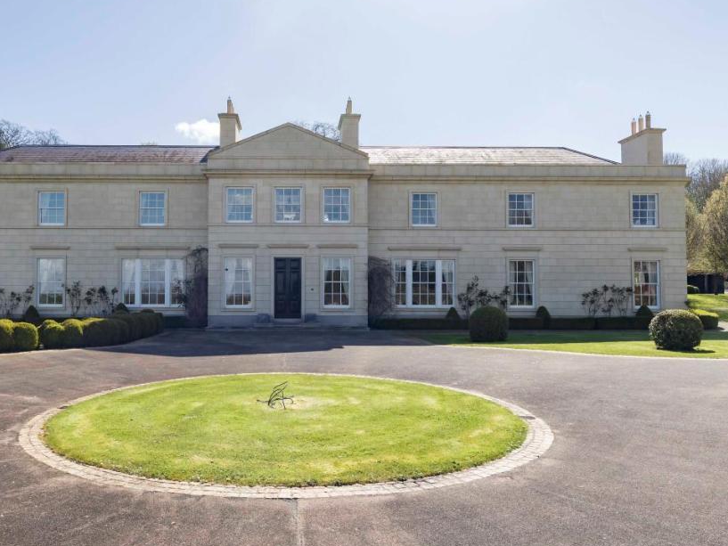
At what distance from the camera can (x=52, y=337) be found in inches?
668

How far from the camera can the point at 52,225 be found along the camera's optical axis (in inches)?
1022

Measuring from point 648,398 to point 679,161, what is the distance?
7762 centimetres

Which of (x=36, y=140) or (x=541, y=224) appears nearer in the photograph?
(x=541, y=224)

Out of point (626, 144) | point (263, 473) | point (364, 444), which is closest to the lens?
point (263, 473)

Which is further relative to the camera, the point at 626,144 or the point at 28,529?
the point at 626,144

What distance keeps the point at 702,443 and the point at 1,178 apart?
1175 inches

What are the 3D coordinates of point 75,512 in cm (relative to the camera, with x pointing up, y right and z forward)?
(-250, -302, 535)

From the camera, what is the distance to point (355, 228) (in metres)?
26.5

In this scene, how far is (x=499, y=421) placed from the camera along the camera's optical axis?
9.31 meters

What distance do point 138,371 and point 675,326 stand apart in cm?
1719

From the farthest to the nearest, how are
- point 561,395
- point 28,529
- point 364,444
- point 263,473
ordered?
1. point 561,395
2. point 364,444
3. point 263,473
4. point 28,529

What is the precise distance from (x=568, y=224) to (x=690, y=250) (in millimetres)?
25303

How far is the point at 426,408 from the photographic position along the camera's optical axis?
998cm

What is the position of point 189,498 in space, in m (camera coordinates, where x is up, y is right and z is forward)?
(-2.49, -1.94, 5.81)

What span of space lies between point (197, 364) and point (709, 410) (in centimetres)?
1165

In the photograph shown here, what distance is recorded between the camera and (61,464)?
6.65 m

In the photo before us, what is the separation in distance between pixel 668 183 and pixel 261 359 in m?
24.7

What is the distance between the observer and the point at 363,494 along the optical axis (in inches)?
243

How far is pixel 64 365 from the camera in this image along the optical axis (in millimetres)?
13951

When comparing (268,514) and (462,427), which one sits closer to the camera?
(268,514)

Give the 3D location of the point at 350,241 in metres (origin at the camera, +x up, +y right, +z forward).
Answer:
(1.51, -0.77, 26.37)

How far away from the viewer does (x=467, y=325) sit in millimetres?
27432
